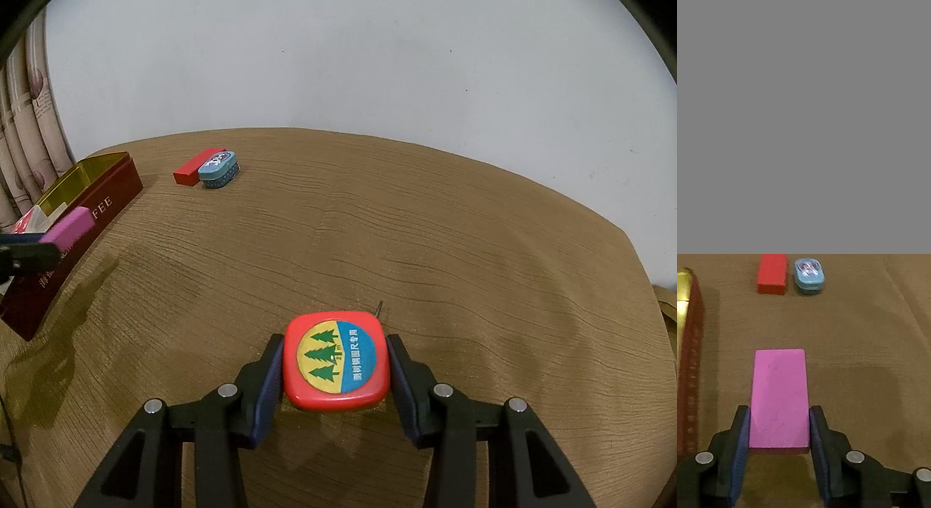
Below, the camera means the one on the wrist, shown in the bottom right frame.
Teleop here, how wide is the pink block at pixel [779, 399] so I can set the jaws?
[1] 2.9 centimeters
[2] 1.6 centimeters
1
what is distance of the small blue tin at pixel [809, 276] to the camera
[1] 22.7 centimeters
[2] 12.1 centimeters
1
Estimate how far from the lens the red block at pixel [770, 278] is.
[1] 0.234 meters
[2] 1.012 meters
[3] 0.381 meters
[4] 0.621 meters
1
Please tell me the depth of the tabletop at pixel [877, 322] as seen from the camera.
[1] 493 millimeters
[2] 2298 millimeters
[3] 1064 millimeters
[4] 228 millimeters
4
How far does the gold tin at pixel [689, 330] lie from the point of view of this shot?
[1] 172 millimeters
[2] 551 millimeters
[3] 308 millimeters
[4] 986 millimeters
1
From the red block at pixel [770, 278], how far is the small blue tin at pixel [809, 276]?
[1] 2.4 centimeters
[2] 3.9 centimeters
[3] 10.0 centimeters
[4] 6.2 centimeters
2
